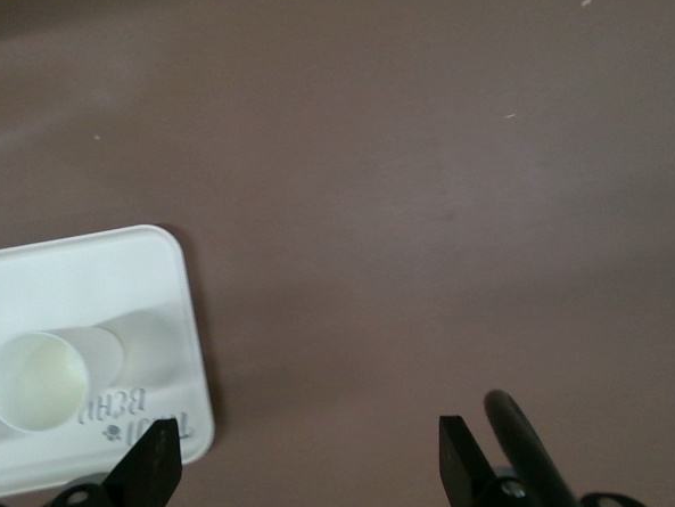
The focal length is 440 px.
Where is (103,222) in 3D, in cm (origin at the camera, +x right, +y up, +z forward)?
(-21.6, 2.8, 40.5)

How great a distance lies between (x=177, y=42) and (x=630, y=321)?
0.496 m

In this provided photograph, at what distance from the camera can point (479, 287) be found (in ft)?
1.344

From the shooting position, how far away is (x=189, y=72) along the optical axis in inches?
15.96

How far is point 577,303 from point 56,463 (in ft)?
1.676

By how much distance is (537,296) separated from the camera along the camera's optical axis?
0.410 meters

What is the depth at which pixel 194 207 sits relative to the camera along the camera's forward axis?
1.331 ft

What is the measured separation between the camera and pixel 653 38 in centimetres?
41.1

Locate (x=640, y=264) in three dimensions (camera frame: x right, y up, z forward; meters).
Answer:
(0.285, -0.011, 0.411)

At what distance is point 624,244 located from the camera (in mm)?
411

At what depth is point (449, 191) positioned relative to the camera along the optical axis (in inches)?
16.11

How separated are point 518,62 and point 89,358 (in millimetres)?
453

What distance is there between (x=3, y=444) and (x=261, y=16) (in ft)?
1.521

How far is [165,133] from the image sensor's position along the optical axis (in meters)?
0.405

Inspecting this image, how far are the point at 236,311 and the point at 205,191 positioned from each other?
0.114m

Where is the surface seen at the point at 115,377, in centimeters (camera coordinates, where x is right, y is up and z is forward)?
(-20.0, -11.2, 39.2)

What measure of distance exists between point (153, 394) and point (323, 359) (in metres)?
0.162

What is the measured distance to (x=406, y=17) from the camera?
0.408m
